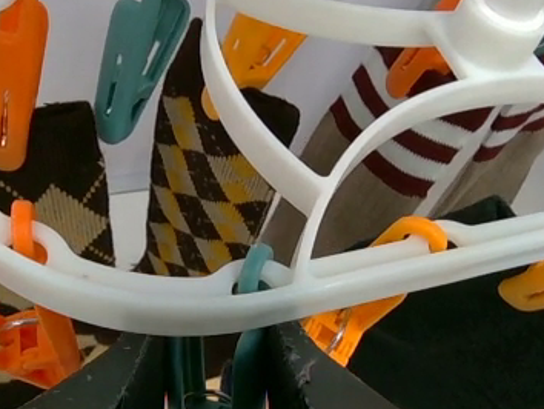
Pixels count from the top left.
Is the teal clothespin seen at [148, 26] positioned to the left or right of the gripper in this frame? Left for the teal clothespin seen at [148, 26].
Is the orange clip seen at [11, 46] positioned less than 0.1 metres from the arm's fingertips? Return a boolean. true
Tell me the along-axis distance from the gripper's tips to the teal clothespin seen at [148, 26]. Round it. 7 centimetres along the approach axis.
